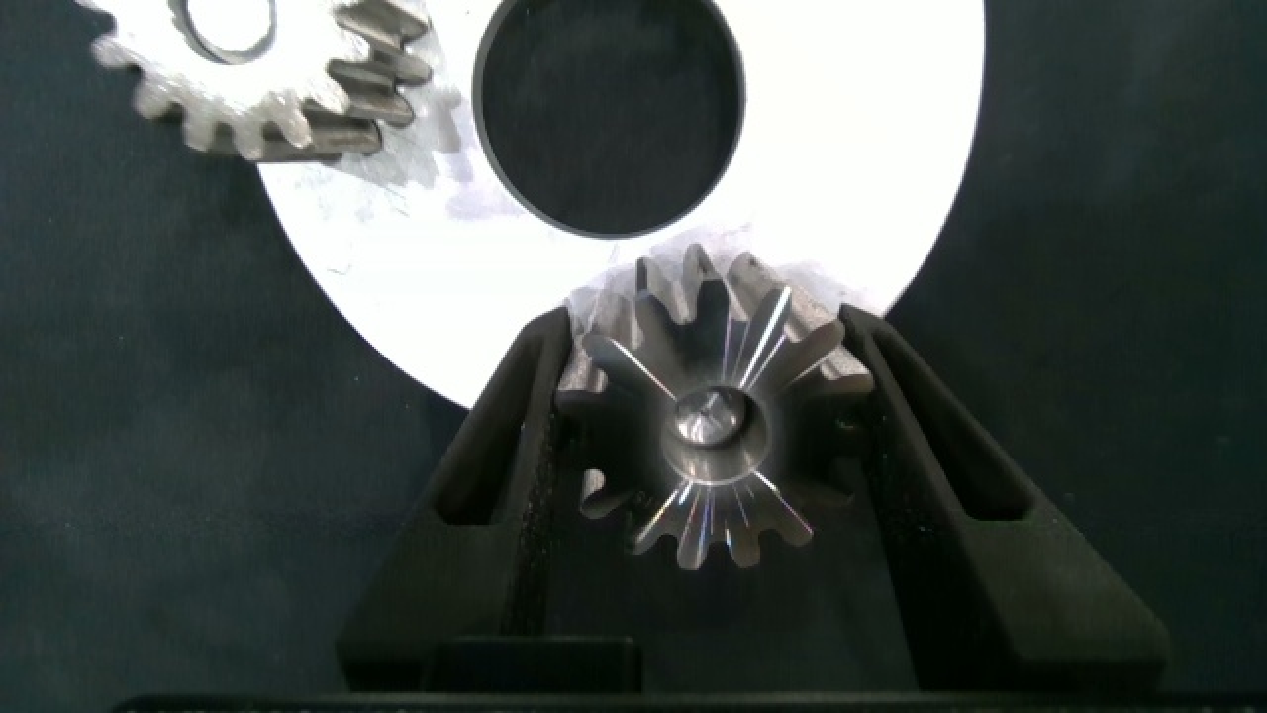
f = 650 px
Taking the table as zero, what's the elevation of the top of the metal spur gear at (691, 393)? It reaches 44 millimetres.
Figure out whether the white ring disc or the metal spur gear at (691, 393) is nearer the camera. The metal spur gear.
